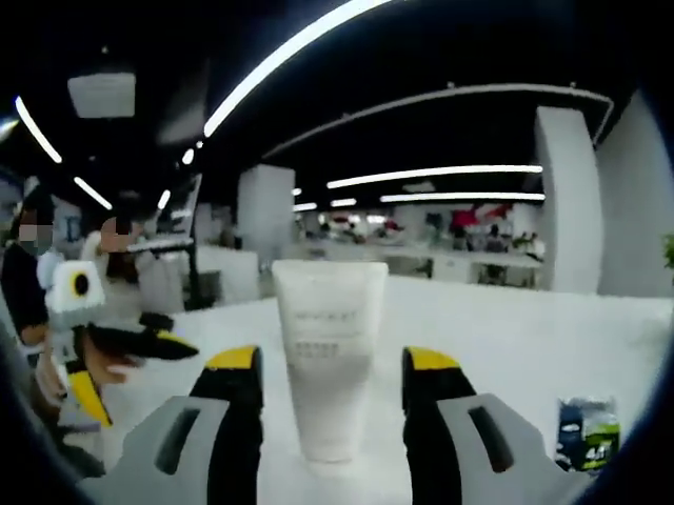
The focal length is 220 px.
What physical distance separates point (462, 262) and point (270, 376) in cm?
220.9

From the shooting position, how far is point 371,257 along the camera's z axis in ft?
9.27

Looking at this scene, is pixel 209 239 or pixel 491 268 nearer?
pixel 491 268

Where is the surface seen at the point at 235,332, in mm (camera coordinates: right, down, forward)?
(-210, 171, 422)

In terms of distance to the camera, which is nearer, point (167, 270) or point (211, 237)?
point (167, 270)

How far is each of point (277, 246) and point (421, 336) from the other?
4229 millimetres

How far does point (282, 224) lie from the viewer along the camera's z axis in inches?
177.10

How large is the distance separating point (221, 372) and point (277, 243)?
4493 millimetres

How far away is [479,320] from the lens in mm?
457

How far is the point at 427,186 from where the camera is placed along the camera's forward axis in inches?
189.43

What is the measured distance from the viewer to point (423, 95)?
81.51 inches

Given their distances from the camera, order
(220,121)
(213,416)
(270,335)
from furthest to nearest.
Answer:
1. (220,121)
2. (270,335)
3. (213,416)

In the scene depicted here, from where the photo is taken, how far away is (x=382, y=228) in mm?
5181

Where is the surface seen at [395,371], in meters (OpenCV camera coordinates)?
(0.093, 0.182, 0.299)

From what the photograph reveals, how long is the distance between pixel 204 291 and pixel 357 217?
4218 mm

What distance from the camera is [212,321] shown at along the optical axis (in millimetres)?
470

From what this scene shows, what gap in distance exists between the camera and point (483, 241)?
3.49 m
